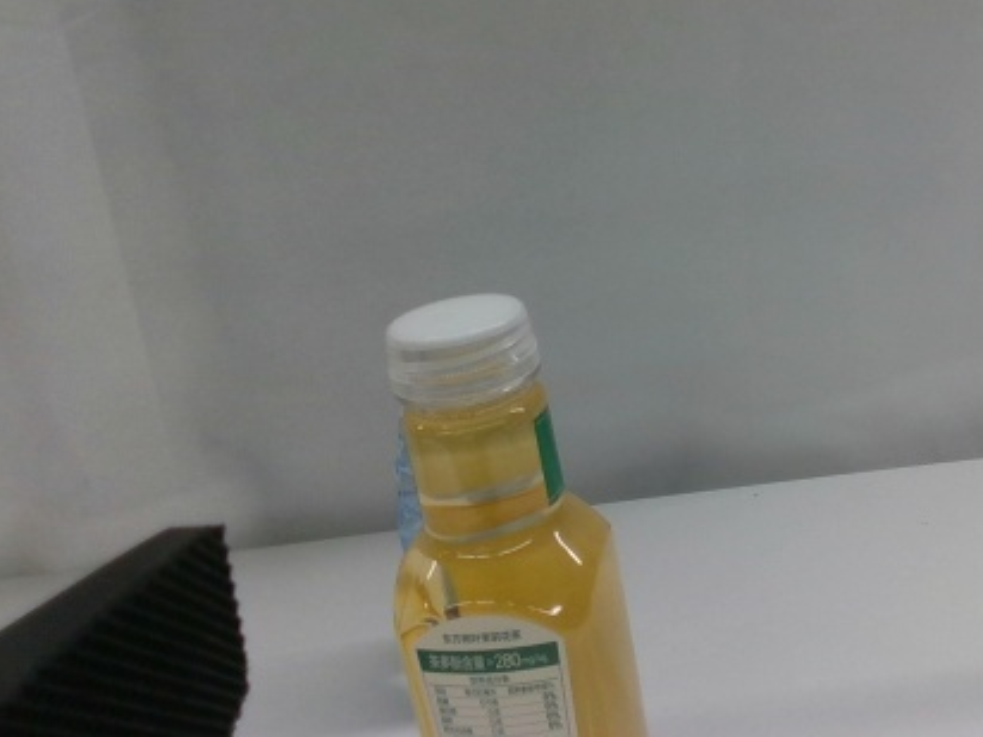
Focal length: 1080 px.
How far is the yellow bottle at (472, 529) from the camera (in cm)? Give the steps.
Physical size ~ 5.3 cm
Edge pixels: (408, 541), (591, 509)
Size in the image = sqrt((591 - 408)**2 + (541 - 509)**2) = 186 px
Distance = focal length * physical size / size in the image = 1080 * 5.3 / 186 = 30.8 cm
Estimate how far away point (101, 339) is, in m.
0.594
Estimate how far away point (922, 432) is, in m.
0.639
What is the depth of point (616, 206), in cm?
58.5
